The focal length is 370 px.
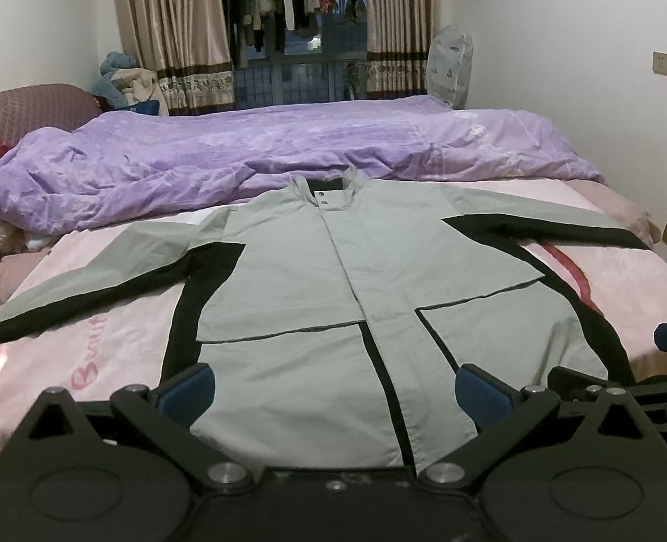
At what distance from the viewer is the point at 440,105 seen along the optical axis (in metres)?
2.048

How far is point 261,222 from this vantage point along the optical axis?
0.750 meters

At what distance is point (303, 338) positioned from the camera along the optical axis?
0.472m

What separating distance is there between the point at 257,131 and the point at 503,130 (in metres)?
0.830

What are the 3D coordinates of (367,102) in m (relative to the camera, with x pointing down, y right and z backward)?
(-1.013, 0.202, -2.085)

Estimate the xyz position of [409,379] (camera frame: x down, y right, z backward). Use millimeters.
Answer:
(122, 86, -402)

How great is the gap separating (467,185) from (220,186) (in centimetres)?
62.6

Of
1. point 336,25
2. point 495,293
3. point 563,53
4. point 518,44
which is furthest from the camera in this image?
point 336,25

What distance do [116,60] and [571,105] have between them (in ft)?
9.917

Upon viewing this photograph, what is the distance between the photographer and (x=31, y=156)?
877 mm

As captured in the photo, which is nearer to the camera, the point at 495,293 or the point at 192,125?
the point at 495,293

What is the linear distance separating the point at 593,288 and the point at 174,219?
2.940 feet

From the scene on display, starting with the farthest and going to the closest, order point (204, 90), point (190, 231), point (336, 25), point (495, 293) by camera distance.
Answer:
point (336, 25) → point (204, 90) → point (190, 231) → point (495, 293)

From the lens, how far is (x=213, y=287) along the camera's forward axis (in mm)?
571

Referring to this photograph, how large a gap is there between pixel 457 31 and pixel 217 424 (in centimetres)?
297.2

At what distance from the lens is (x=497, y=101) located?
2.095 meters

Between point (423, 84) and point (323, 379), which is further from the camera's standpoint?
point (423, 84)

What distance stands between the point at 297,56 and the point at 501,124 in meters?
2.645

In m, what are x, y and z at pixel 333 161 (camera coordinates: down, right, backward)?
(-0.285, 0.000, -0.940)

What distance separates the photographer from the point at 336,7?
282.2 centimetres

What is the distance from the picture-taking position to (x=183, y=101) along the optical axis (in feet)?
7.661

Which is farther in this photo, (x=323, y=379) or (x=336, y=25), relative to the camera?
(x=336, y=25)

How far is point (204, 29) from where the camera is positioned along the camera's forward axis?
2152 millimetres
